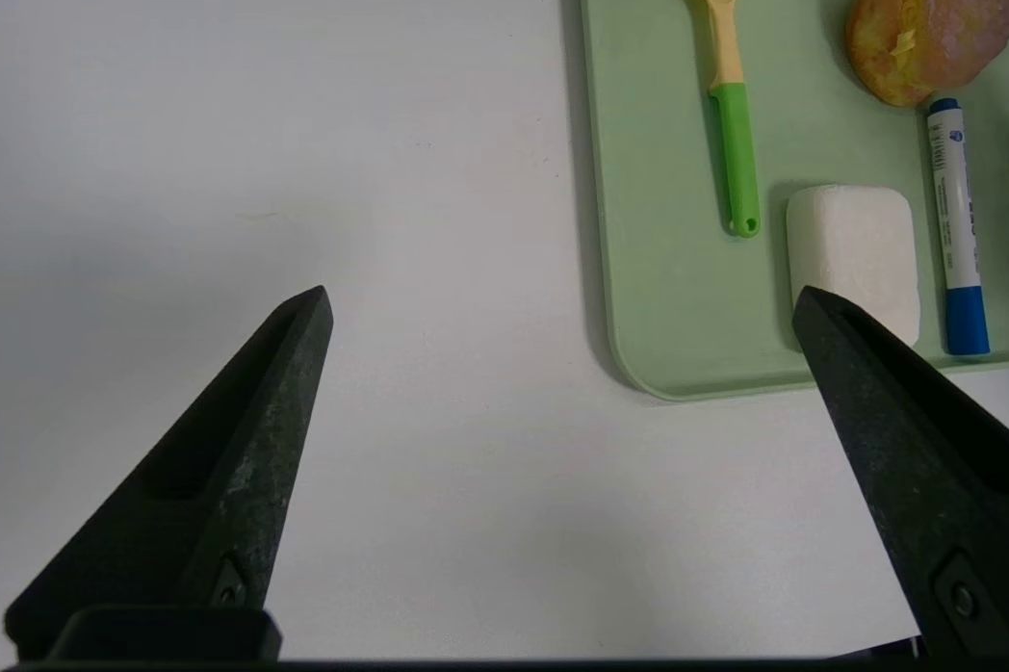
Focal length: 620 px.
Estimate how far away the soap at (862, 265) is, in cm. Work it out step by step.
Physical span ≈ 6.4 cm
Edges: (789, 272), (916, 261)
Span in pixels = √((916 − 789)² + (272 − 261)²) = 127 px
Distance = focal length × physical span ÷ span in pixels = 620 × 6.4 ÷ 127 = 31.2 cm
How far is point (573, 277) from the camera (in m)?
0.296
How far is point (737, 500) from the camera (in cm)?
31.2
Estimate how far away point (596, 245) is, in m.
0.300
